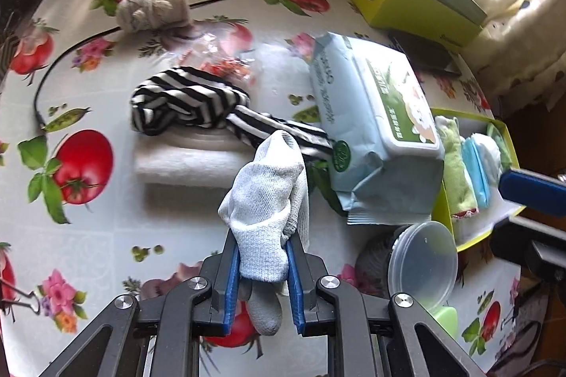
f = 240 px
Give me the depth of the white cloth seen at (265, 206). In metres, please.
I'd say 0.102 m.

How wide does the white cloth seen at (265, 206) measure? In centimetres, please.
Approximately 4.5 cm.

